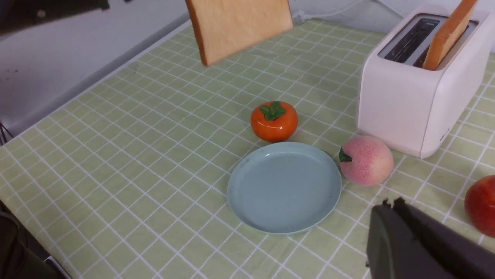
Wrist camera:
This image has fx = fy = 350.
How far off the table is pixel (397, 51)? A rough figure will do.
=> Approx. 6 in.
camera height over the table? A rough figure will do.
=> Approx. 18 in.
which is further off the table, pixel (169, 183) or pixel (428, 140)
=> Pixel (428, 140).
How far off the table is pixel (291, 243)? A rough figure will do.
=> Approx. 0 in.
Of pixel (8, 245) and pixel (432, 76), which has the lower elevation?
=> Pixel (8, 245).
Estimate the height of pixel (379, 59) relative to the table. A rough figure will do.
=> Approx. 7 in.
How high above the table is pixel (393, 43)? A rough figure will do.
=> Approx. 7 in.
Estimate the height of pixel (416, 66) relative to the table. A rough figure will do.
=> Approx. 6 in.
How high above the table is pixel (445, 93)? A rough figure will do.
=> Approx. 6 in.
